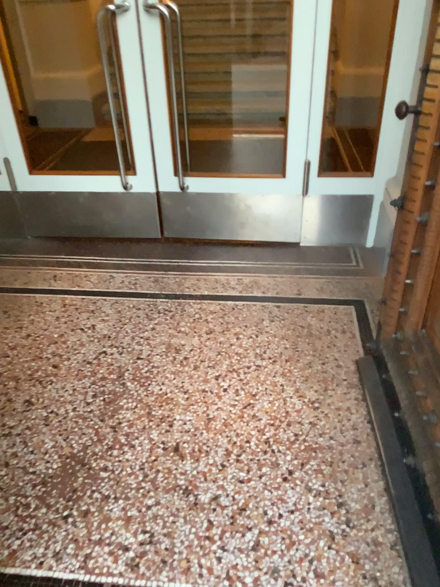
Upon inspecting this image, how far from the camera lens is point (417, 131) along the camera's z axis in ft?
4.73

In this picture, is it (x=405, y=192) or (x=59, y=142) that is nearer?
(x=405, y=192)

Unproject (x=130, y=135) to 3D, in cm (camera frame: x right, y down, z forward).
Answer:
(-48, -83, 264)

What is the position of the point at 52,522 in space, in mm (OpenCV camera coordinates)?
(-510, 723, 1483)

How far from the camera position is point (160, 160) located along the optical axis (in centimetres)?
273

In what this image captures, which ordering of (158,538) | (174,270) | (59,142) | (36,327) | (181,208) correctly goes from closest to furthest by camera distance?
(158,538), (36,327), (174,270), (181,208), (59,142)

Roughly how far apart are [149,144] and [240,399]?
1.54 m

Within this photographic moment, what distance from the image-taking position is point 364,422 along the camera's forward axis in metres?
1.76

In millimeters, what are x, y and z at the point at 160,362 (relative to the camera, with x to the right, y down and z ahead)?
(-251, 322, 2070)

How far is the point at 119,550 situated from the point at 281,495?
0.52m

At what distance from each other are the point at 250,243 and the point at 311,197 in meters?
0.45

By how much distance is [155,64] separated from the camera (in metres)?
2.44

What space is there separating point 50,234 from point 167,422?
1731 millimetres

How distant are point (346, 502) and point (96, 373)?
1.09 metres

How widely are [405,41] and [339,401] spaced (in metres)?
1.73

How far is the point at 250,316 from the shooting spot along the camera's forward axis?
232 centimetres

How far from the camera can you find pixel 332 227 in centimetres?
281

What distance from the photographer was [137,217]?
2934mm

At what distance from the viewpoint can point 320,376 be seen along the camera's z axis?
1.97 m

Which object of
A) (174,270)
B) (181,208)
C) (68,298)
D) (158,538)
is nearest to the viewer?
(158,538)

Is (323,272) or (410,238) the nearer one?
(410,238)

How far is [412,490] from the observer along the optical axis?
1437mm

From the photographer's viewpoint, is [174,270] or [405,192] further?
[174,270]
